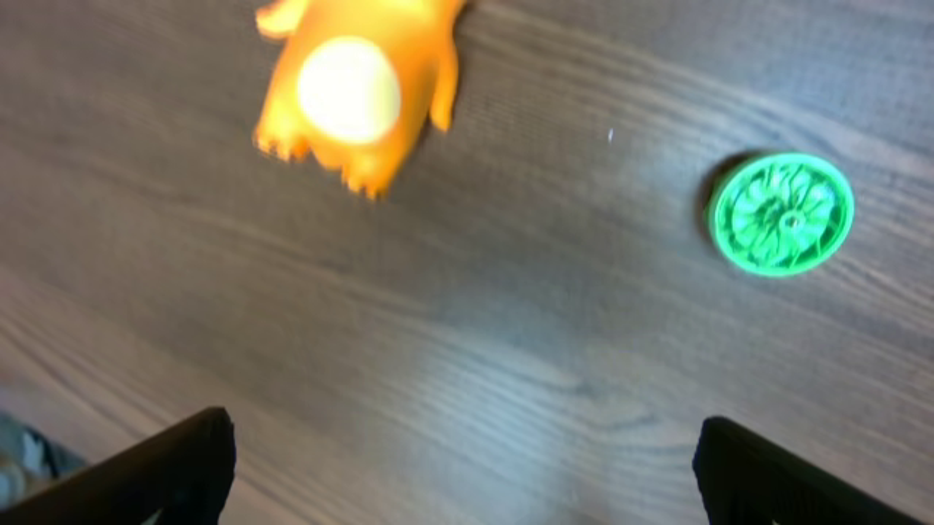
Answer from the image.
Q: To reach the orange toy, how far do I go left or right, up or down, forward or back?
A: Left: 1.5 inches, then up: 2.2 inches, then forward: 4.8 inches.
